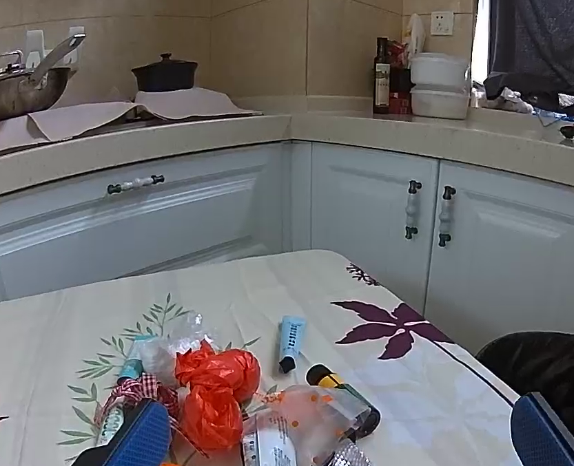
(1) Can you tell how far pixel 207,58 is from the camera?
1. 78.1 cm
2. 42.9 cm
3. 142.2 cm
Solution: 3
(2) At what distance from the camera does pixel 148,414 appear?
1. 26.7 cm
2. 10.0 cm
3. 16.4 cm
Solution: 2
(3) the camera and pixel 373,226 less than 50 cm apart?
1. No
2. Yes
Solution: 1
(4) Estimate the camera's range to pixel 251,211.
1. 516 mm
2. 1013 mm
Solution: 2
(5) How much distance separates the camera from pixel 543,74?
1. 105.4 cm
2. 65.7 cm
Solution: 1
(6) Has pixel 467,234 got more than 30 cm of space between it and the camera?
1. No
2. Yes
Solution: 2
